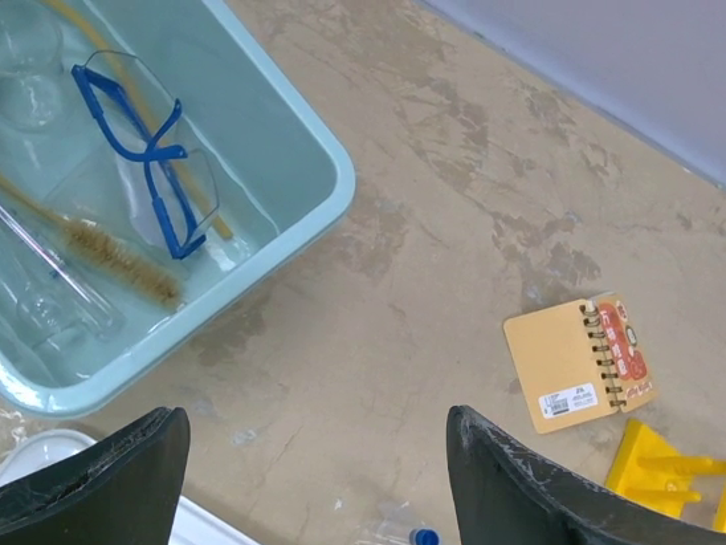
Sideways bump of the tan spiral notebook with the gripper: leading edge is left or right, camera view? right
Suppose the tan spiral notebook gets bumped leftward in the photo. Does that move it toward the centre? yes
